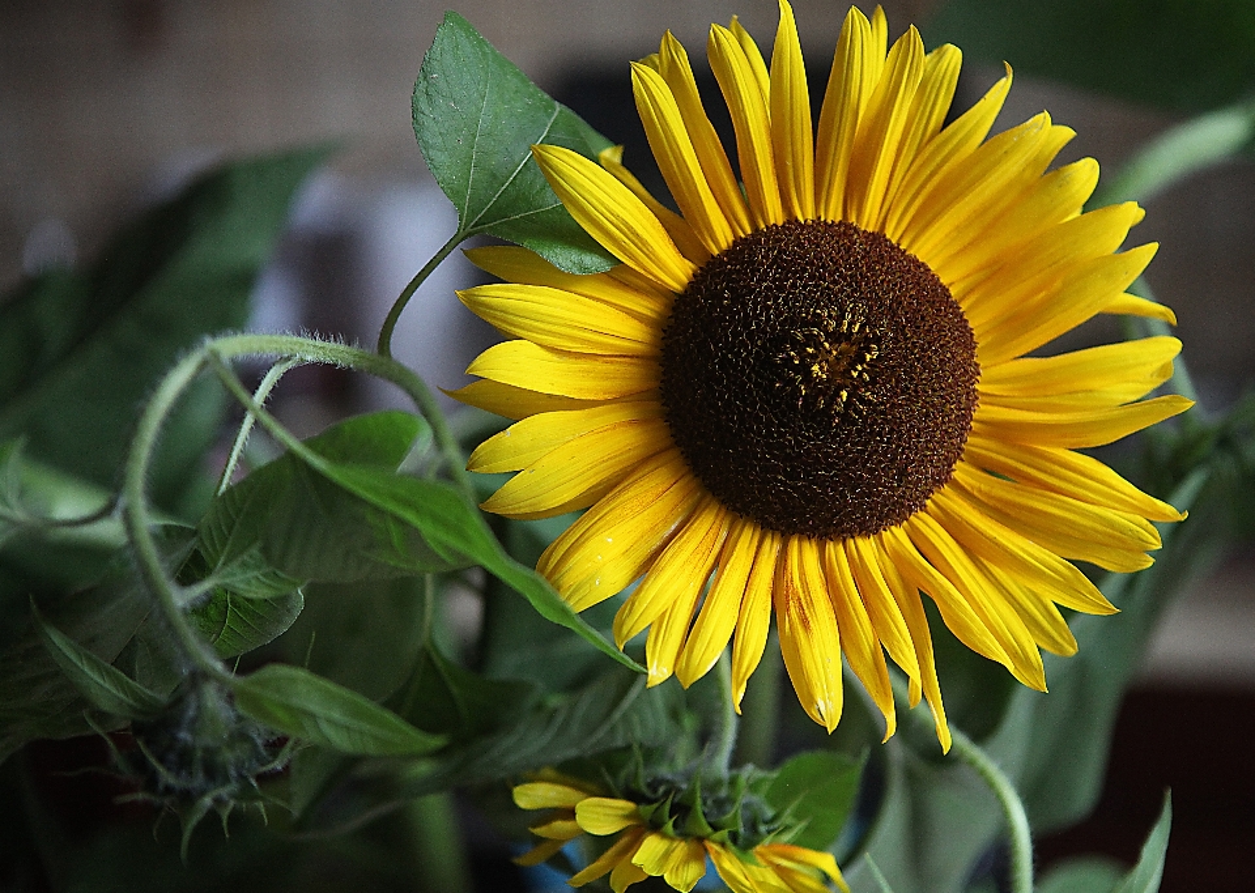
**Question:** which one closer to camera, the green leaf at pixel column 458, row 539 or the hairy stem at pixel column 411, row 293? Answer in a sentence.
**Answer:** I'd say the green leaf.

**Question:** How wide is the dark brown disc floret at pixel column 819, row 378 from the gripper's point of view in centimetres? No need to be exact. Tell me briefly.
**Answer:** Best guess: 7 centimeters.

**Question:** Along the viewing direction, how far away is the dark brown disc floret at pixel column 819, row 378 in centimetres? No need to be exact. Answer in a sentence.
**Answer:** The dark brown disc floret at pixel column 819, row 378 sits about 35 centimeters away.

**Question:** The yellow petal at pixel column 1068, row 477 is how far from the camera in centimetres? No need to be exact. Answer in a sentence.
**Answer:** It's roughly 35 centimeters from the lens.

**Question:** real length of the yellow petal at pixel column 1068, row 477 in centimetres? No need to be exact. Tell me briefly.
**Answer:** About 5 centimeters, I think.

